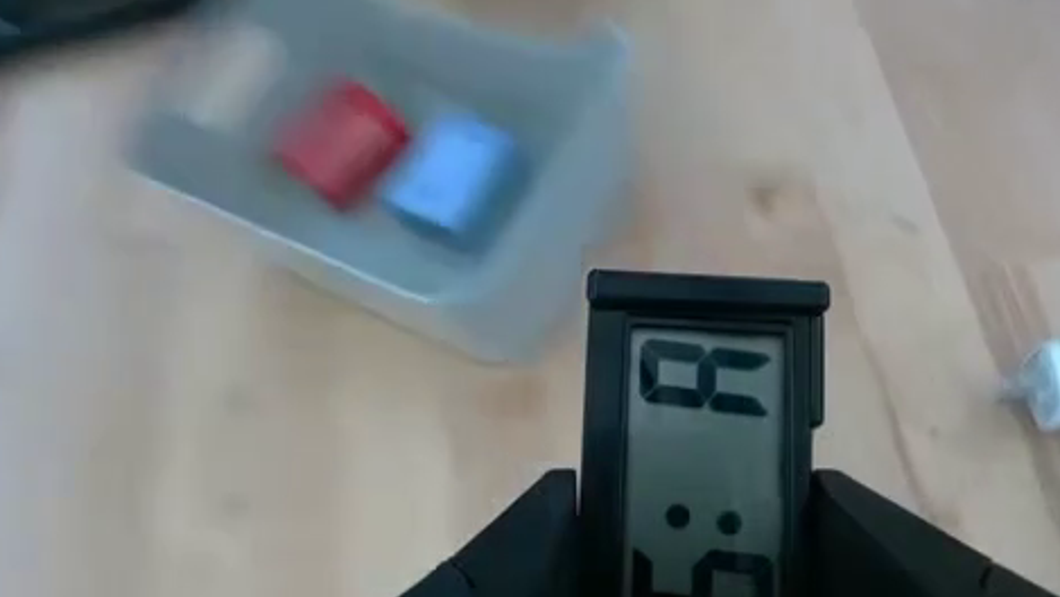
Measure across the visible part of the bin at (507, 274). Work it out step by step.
True span ~ 21.2 cm
Edges: (198, 29), (609, 225)
Apparent span = sqrt((609 - 198)**2 + (225 - 29)**2) = 455 px
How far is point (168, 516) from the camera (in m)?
0.321
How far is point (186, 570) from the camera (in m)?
0.311
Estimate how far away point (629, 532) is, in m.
0.097
